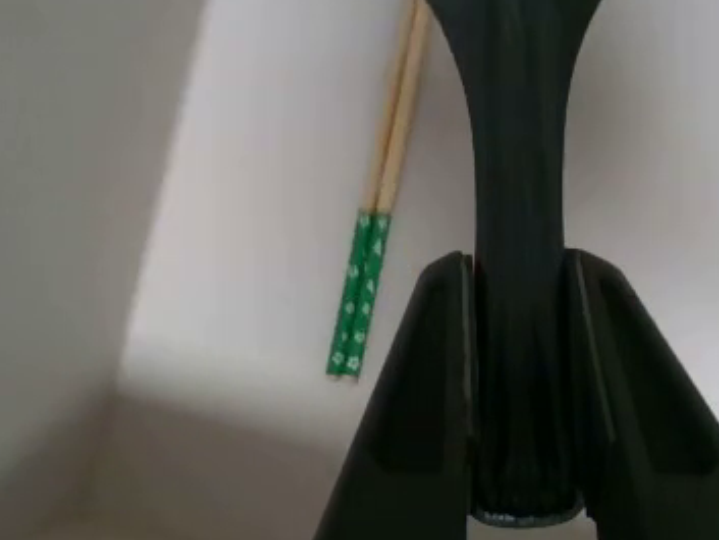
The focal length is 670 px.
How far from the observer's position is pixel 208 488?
0.31 meters

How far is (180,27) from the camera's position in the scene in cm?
29.2

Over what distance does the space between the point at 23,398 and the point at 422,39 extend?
0.21 metres

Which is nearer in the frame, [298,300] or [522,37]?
[522,37]

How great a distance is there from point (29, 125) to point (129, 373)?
4.96 inches

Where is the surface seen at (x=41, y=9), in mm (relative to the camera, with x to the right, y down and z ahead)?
(-96, -80, 224)

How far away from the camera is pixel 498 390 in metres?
0.11

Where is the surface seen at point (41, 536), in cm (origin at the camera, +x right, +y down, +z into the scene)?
(-12.7, 10.8, 28.9)

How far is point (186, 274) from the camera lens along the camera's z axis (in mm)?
312

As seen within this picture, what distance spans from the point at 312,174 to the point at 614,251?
5.41 inches

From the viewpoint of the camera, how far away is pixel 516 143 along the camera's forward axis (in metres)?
0.13

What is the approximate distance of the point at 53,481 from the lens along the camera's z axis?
291 millimetres

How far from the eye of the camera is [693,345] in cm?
27.1

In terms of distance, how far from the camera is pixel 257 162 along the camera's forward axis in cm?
30.6

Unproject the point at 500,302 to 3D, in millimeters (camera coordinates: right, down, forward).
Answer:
(25, 6, 118)

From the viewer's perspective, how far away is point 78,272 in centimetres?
27.3

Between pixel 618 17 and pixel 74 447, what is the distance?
298 millimetres

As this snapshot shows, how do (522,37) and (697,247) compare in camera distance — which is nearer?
(522,37)

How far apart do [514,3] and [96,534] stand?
277 millimetres

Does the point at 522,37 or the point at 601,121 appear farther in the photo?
the point at 601,121

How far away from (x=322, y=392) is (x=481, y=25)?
0.20 m
